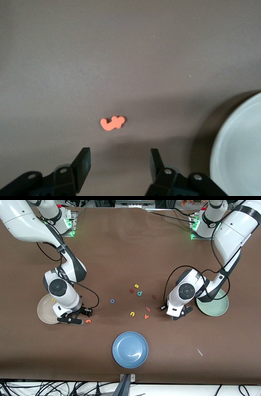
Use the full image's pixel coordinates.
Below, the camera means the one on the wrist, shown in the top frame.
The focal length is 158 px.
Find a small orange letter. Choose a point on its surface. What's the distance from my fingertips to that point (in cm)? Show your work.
Where the fingertips would meet: at (121, 156), depth ≈ 16.4 cm
Small orange letter: at (113, 123), depth ≈ 20.6 cm
Ahead = object depth − fingertip depth = 20.6 − 16.4 = 4.2 cm
Right of the fingertips ≈ -1.3 cm
Down from the fingertips ≈ -2.8 cm
Straight-line distance = √(ahead² + right² + down²) = √(4.2² + (-1.3)² + (-2.8)²) = 5.2 cm
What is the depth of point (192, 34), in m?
0.204
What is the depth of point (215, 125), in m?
0.207
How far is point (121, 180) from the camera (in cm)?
21.7
